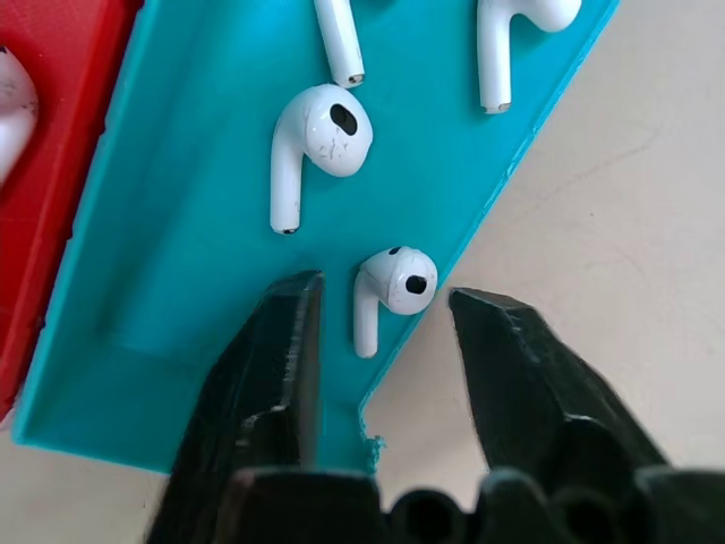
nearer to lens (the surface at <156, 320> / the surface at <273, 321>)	surface at <273, 321>
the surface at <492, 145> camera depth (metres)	0.098
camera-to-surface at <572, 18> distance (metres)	0.081
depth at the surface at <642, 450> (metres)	0.062
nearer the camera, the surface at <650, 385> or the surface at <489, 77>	surface at <489, 77>
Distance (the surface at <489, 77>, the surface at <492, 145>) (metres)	0.015
